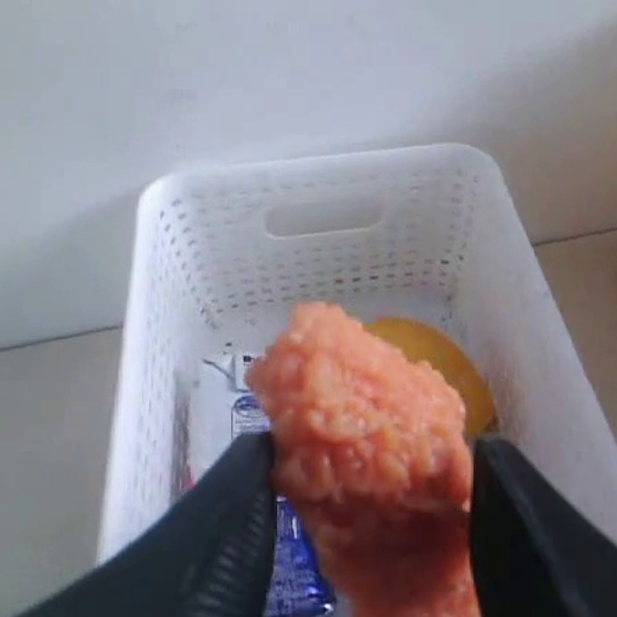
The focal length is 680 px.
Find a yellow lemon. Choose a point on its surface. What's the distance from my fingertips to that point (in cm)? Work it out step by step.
Where the fingertips would meet: pixel (383, 485), depth ≈ 12.0 cm
Yellow lemon: pixel (421, 341), depth ≈ 27.3 cm
Ahead = object depth - fingertip depth = 27.3 - 12.0 = 15.3 cm
Right of the fingertips ≈ 1.7 cm
Down from the fingertips ≈ -1.6 cm
Distance = √(ahead² + right² + down²) = √(15.3² + 1.7² + (-1.6)²) = 15.5 cm
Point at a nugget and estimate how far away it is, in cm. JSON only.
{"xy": [368, 424], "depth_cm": 11.0}
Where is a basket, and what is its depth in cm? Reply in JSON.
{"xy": [401, 230], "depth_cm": 31.9}
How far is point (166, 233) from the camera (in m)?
0.282
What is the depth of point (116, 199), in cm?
28.2
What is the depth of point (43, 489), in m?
0.284
